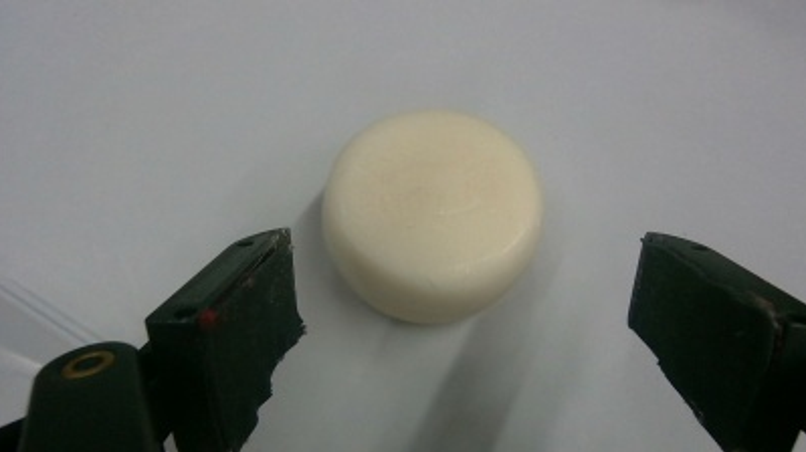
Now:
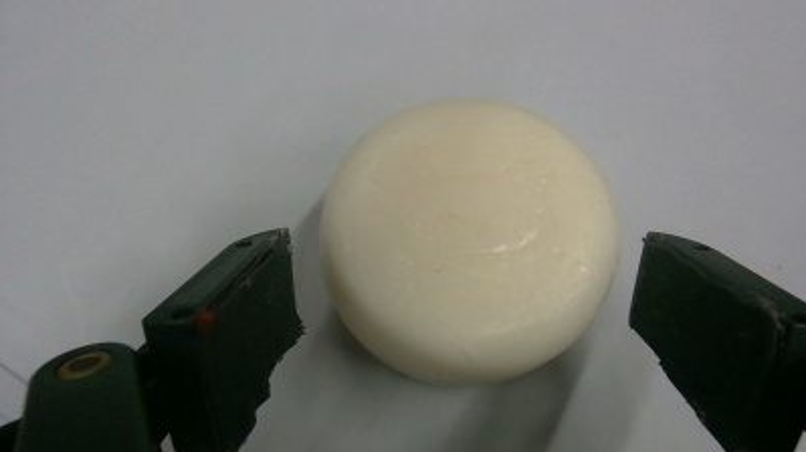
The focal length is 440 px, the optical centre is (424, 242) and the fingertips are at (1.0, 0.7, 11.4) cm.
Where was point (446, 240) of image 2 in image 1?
[415, 206]
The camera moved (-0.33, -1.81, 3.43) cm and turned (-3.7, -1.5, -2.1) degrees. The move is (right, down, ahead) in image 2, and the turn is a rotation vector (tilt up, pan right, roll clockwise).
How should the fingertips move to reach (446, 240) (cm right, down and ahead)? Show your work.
Same point in image 1: (415, 206)
Lens distortion: small
With the camera's turn undone = (415, 206) rotated by (3.7, 1.5, 2.1) degrees = (428, 177)
Shift in y = 177 - 240 = -63 px
Pixels from centre = 177 - 242 = -65 px
Depth = (focal length * move down - pixels from centre * move ahead) / shift = (440 * (-1.81) - (-65) * 3.43) / (-63) = (-796.4 - (-222.95)) / (-63) = -573.45 / (-63) = 9.1 cm
Right of the camera = (x - centre x) * depth / focal length = (446 - 424) * 9.1 / 440 = 0.5 cm
Down from the camera = (y - centre y) * depth / focal length = (240 - 242) * 9.1 / 440 = 0.0 cm
From the fingertips = (right, down, depth) - fingertips = (0.5, 0.0, 9.1) - (1.0, 0.7, 11.4) = (-0.5, -0.7, -2.3) cm
Between the fingers? maybe
